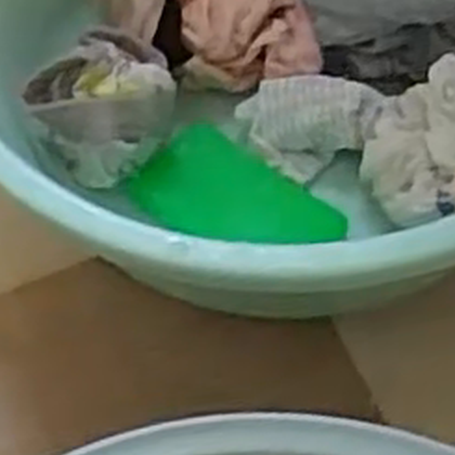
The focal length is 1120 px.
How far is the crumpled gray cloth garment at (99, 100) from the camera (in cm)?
56.1
